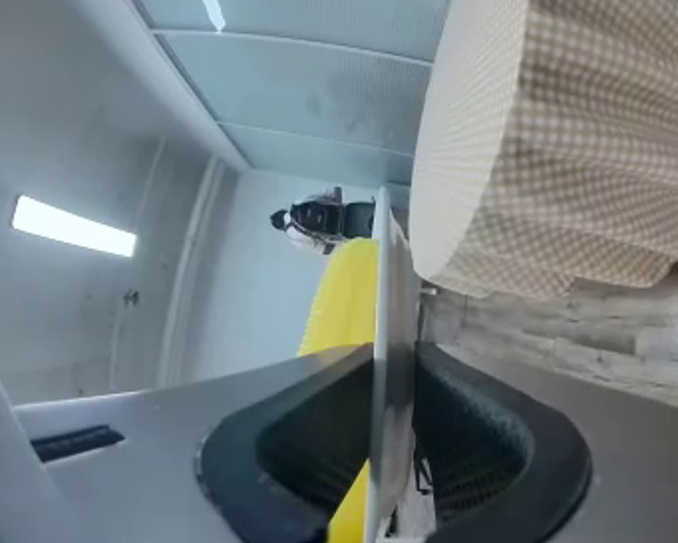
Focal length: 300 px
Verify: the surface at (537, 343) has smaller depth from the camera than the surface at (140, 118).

Yes

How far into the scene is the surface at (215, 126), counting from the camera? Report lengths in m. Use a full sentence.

The distance from the camera to the surface at (215, 126) is 2.37 m.

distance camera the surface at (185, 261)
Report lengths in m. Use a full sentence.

The range from the camera to the surface at (185, 261) is 3.02 m.

